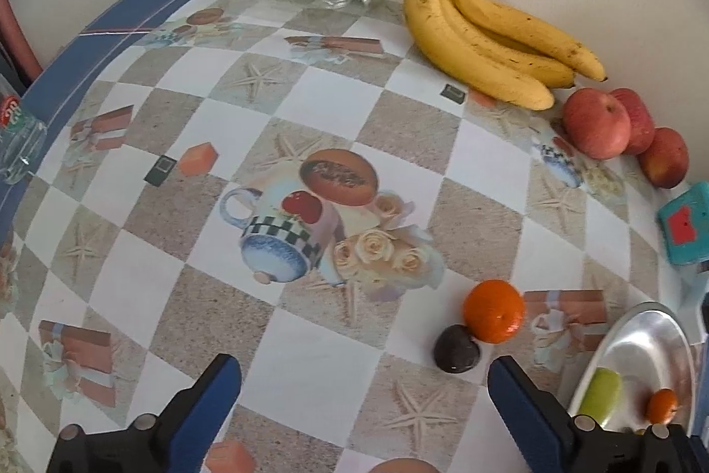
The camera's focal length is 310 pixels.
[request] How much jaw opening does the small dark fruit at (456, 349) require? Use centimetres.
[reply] About 2.5 centimetres.
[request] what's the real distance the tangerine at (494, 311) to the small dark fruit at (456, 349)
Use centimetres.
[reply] About 2.9 centimetres.
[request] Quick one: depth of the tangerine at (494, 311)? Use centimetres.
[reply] About 15.4 centimetres.
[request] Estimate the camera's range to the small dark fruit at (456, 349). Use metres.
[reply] About 0.157 metres.
